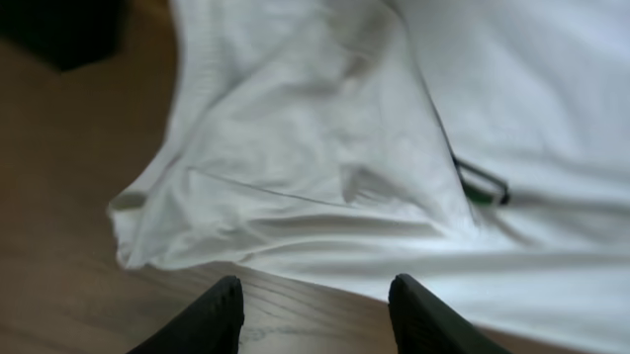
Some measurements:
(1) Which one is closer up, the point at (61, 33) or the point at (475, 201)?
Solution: the point at (61, 33)
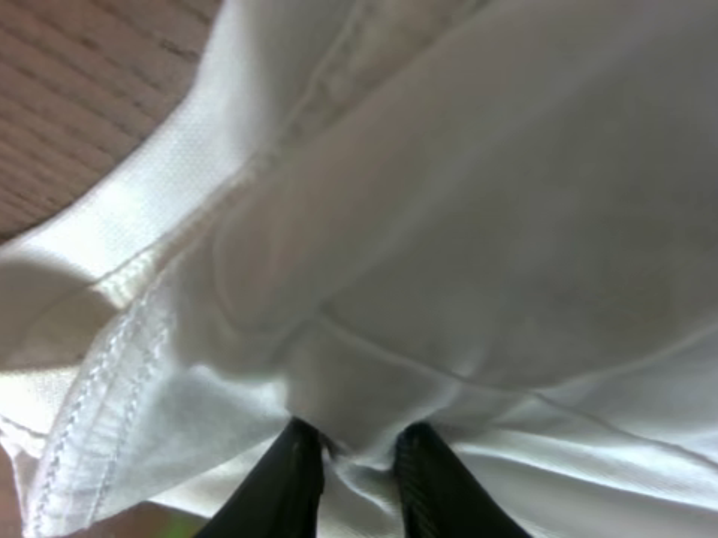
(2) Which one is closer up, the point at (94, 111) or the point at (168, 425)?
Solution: the point at (94, 111)
